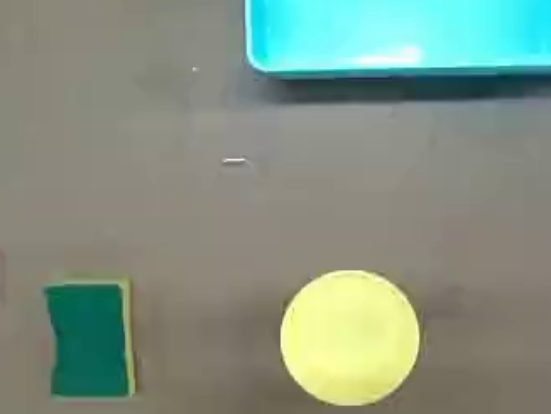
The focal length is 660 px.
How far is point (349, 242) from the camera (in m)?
0.593
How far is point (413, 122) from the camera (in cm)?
57.8
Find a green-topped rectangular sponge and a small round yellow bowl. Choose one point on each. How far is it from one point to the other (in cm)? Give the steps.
Green-topped rectangular sponge: at (88, 311), depth ≈ 58.7 cm
Small round yellow bowl: at (350, 330), depth ≈ 57.5 cm
Gap in the image plane ≈ 23.5 cm
Depth gap = 58.7 - 57.5 = 1.2 cm
Distance = √(gap in the image plane² + depth gap²) = √(23.5² + 1.2²) = 23.5 cm
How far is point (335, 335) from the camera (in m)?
0.575
